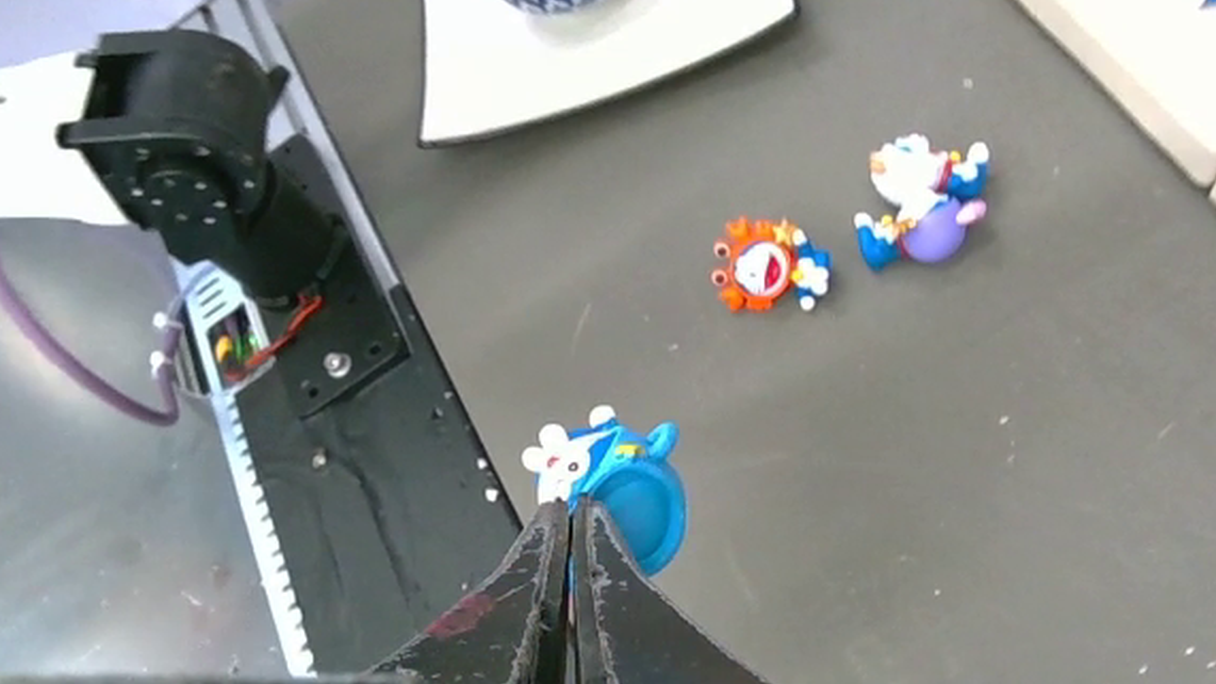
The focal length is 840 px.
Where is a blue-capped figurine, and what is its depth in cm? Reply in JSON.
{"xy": [601, 461], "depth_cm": 15.4}
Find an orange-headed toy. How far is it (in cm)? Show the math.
Location: (771, 258)
Edges: (727, 264), (829, 264)
Apparent size = 829 - 727 = 102 px
Actual size ≈ 4.4 cm
Depth = focal length * actual size / apparent size = 840 * 4.4 / 102 = 36.2 cm
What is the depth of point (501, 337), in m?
0.426
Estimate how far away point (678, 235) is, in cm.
41.2
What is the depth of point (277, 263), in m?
0.440
